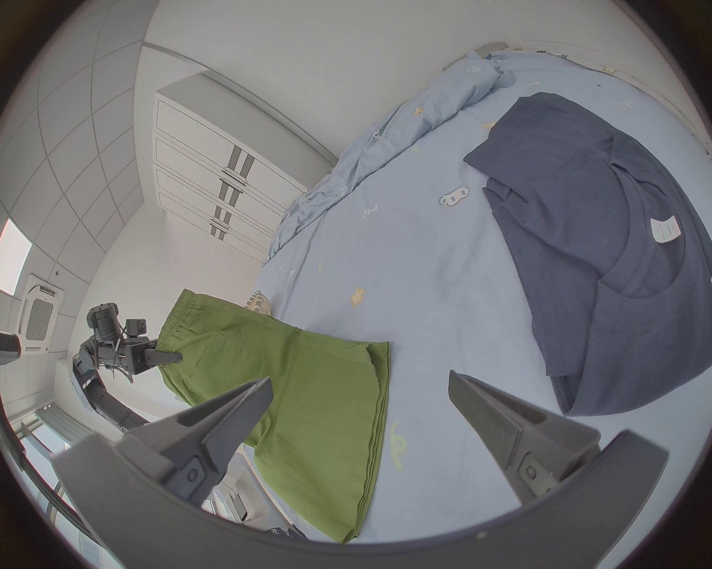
Operator: nearer the camera? the spot at pixel <357, 200> or the spot at pixel <208, 173>
Robot: the spot at pixel <357, 200>
Operator: Looking at this photo, is the spot at pixel <219, 253> or the spot at pixel <406, 213> farther from where the picture was taken?
Robot: the spot at pixel <219, 253>
Operator: What depth does the camera see the spot at pixel <210, 155> at? Round it. Say it as you would aloud.
Robot: one hundred ten centimetres
Operator: In this photo, does the spot at pixel <237, 224> lie less than 100 centimetres from the point the shot was taken from?
Robot: no
Operator: I need to know: is the spot at pixel <216, 272> over 100 centimetres from the camera?
Robot: yes
